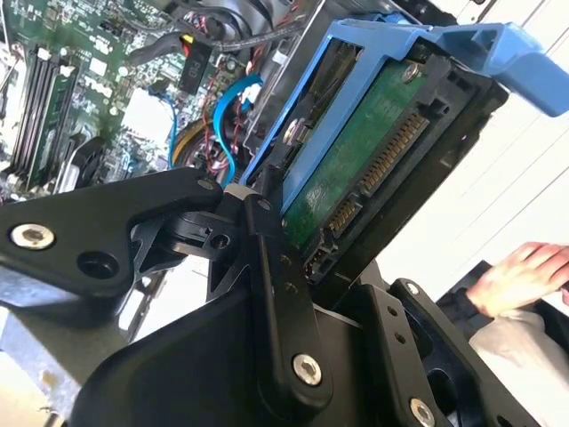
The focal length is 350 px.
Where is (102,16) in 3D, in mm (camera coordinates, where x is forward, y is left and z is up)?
(310, 161, 174)

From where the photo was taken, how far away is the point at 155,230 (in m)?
0.10

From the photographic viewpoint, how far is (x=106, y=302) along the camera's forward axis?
0.214ft

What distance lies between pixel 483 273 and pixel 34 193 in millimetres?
674

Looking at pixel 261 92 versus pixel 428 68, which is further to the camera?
pixel 261 92

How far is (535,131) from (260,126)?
0.33 meters

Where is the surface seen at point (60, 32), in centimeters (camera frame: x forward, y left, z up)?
(31.6, 20.3, 16.3)

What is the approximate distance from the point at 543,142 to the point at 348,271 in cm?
39.5

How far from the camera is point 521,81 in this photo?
7.3 centimetres

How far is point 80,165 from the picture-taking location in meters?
0.32

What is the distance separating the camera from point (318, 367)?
6.9 centimetres

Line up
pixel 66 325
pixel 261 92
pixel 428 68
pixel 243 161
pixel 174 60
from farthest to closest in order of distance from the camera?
pixel 174 60 > pixel 243 161 > pixel 261 92 > pixel 428 68 > pixel 66 325

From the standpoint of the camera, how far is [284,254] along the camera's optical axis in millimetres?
96

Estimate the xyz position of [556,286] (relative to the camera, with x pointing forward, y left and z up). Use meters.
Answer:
(0.567, -0.446, -0.122)

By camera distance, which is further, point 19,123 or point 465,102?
point 19,123

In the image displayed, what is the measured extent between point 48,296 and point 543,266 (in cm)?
69.8

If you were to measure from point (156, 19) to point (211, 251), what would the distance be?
11.22 inches

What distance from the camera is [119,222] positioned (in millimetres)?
79

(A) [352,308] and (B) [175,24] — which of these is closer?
(A) [352,308]

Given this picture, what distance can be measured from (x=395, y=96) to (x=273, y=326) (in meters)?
0.07

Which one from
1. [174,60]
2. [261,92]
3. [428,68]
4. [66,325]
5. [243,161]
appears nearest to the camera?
[66,325]

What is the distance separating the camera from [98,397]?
52 millimetres

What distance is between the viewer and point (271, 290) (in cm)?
8.1
